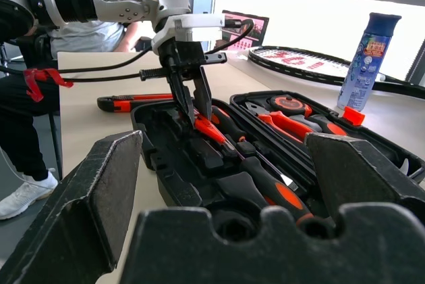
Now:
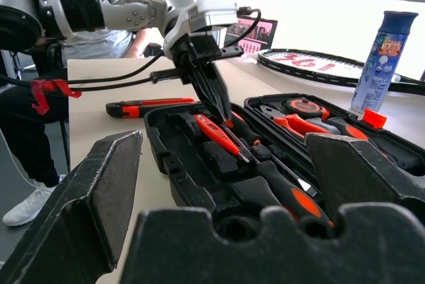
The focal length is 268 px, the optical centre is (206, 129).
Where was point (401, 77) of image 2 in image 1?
[385, 77]
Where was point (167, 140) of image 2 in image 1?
[154, 137]
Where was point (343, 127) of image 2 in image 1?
[324, 124]
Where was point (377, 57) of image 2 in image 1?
[362, 58]
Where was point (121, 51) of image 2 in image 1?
[112, 45]
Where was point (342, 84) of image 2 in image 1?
[329, 83]
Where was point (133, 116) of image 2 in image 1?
[125, 111]
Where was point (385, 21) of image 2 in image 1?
[370, 23]
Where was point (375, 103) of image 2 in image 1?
[359, 101]
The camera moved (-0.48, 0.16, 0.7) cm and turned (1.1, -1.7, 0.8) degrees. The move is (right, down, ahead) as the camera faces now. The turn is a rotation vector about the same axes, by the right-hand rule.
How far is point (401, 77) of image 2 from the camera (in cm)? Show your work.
In image 1: (385, 77)
Lens distortion: small
Without the rotation = (385, 77) rotated by (-1.1, 1.7, -0.8) degrees = (395, 79)
Parallax in x = 395 - 401 = -6 px, too small to triangulate
Estimated depth: about 51.1 cm
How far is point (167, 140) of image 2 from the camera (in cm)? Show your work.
In image 1: (154, 137)
Lens distortion: small
Without the rotation = (154, 137) rotated by (-1.1, 1.7, -0.8) degrees = (162, 143)
Parallax in x = 162 - 167 = -5 px, too small to triangulate
Estimated depth: about 30.8 cm
